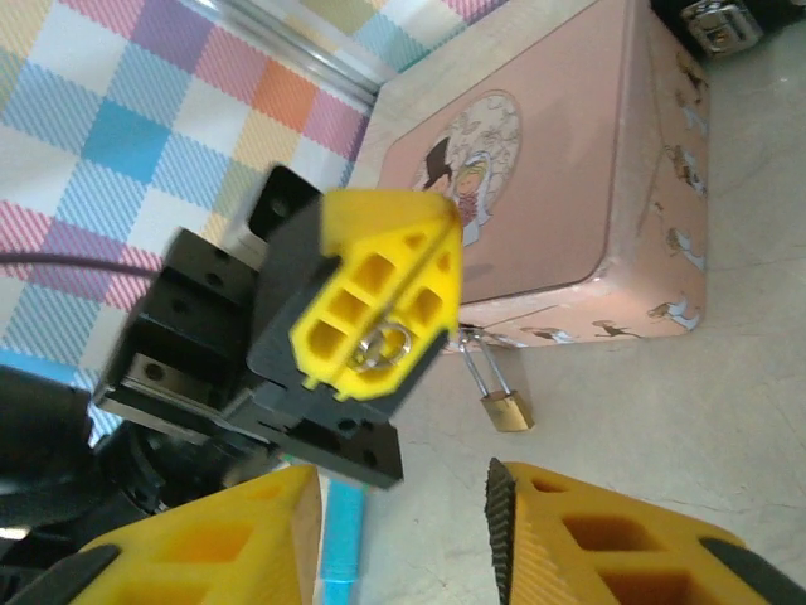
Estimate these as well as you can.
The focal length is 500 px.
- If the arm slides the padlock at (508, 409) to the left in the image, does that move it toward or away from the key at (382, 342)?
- Toward.
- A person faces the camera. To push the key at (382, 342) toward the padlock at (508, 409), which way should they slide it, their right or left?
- Left.
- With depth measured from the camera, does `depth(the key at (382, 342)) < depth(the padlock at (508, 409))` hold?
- Yes.
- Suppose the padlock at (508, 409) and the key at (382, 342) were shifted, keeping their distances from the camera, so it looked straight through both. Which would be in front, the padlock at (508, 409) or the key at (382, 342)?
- The key.
